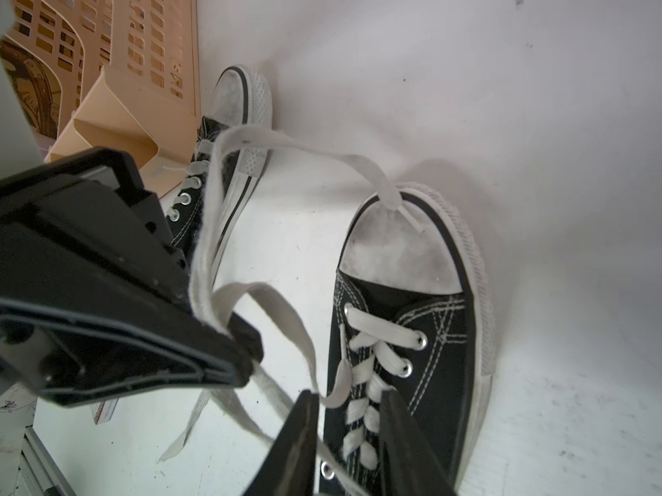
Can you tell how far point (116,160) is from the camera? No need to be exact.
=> 123 millimetres
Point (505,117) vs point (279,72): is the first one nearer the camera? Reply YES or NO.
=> YES
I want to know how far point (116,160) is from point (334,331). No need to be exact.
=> 133 millimetres
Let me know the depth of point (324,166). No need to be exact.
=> 223 millimetres
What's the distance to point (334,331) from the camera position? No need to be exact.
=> 168 millimetres
